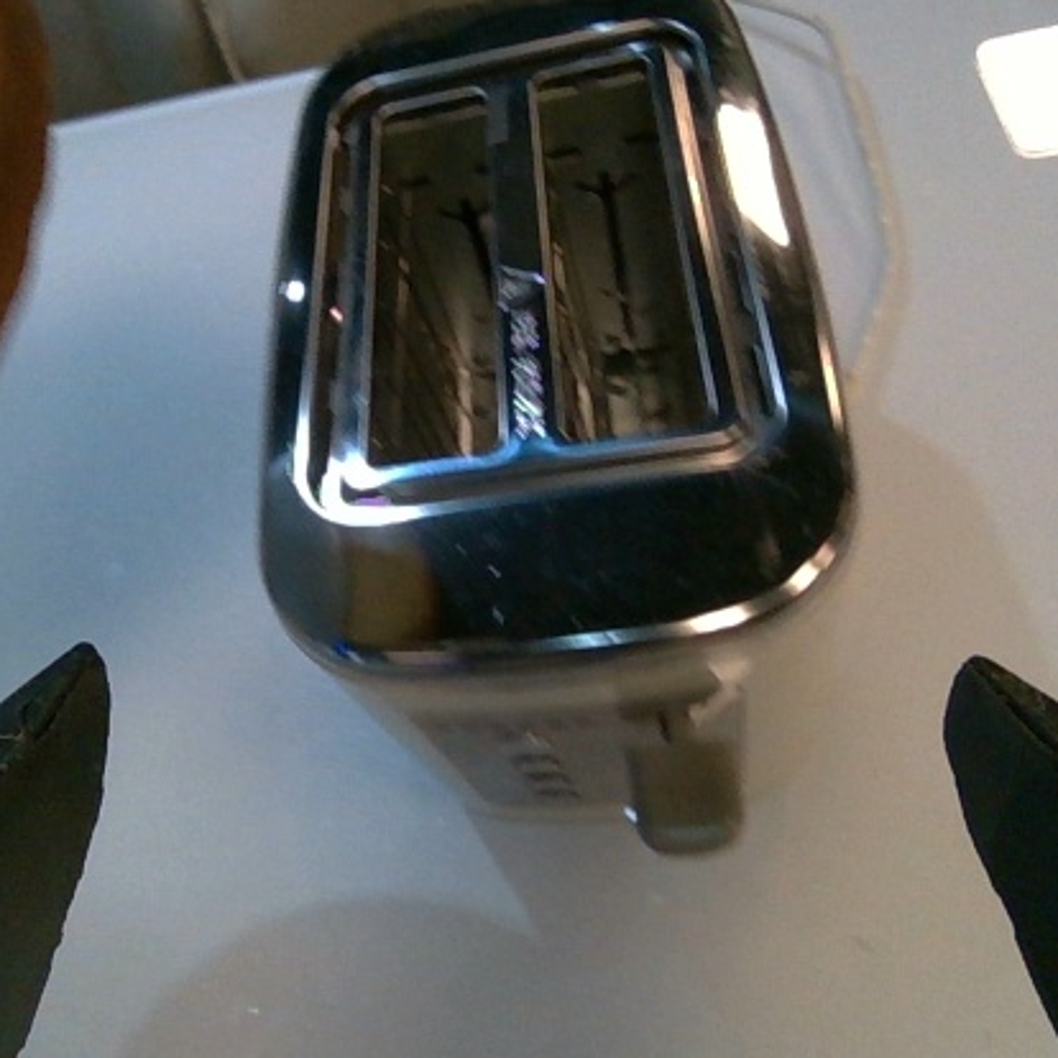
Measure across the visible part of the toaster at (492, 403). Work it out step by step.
Actual size ≈ 15.3 cm
Edges: (270, 388), (844, 428)
Size in pixels = √((844 − 270)² + (428 − 388)²) = 575 px
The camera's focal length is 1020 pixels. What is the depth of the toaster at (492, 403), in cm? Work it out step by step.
Depth = focal length × actual size ÷ size in pixels = 1020 × 15.3 ÷ 575 = 27.1 cm
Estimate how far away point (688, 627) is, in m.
0.223
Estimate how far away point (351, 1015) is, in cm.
37.1
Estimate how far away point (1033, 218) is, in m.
0.483
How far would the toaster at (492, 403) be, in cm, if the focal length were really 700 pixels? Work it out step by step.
Depth = focal length × actual size ÷ size in pixels = 700 × 15.3 ÷ 575 = 18.6 cm
